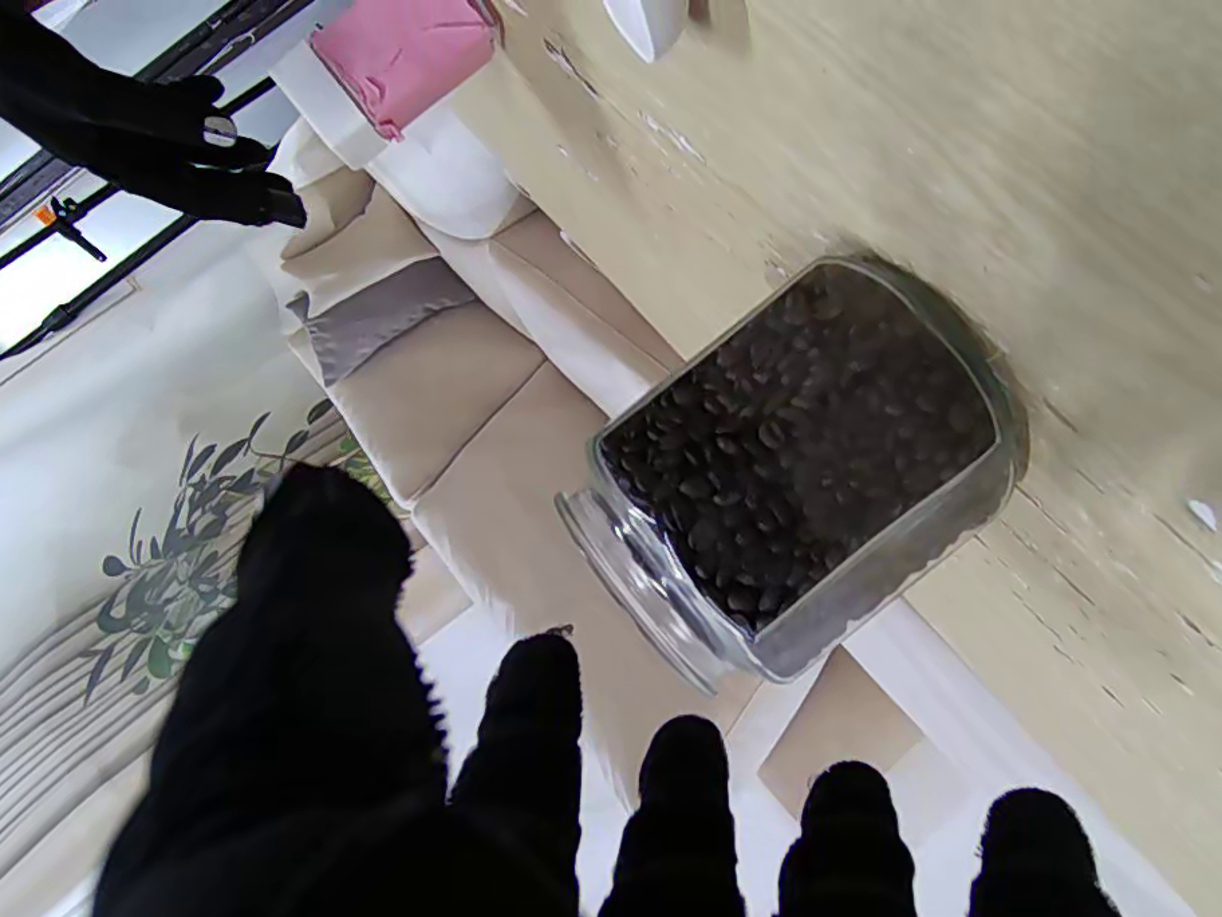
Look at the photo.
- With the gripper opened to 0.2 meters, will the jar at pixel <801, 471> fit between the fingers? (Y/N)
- Y
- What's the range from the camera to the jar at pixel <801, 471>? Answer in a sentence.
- In camera coordinates, the jar at pixel <801, 471> has a depth of 227 millimeters.
